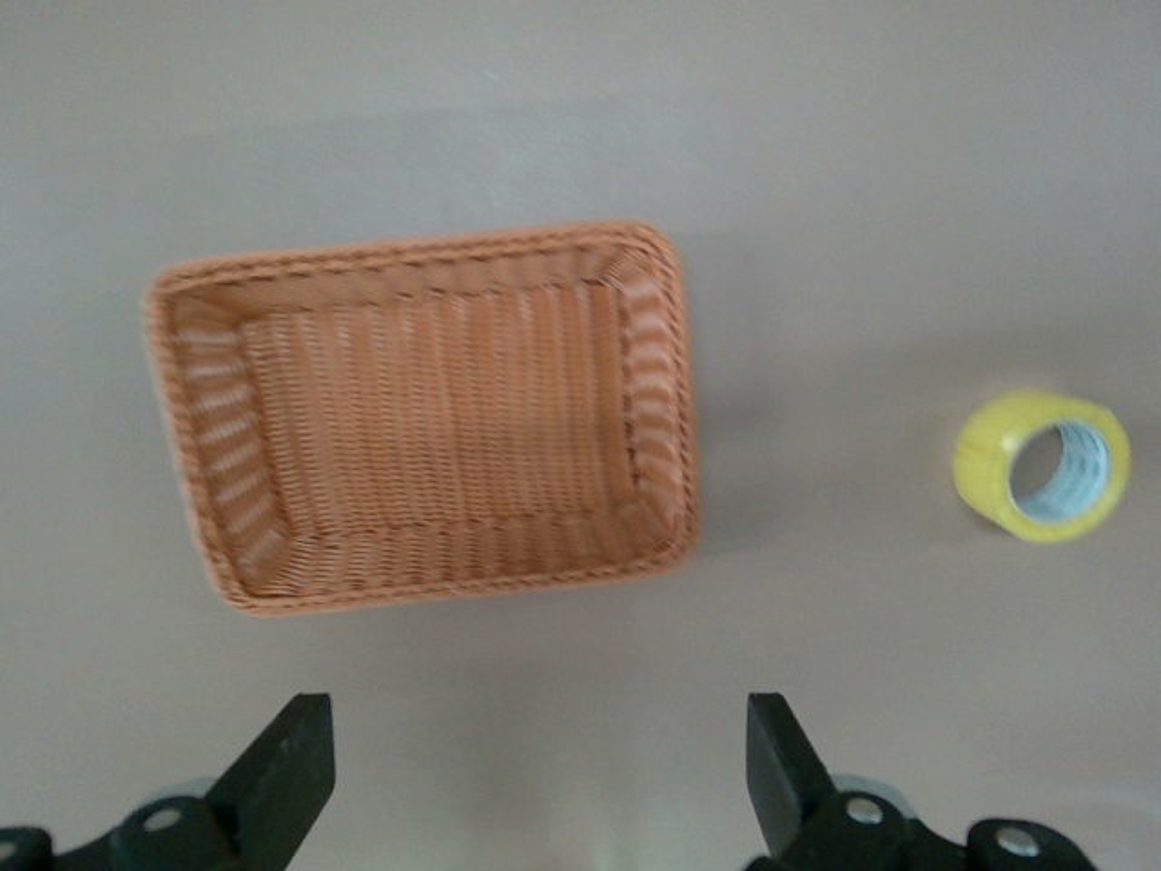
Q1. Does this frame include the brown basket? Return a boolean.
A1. true

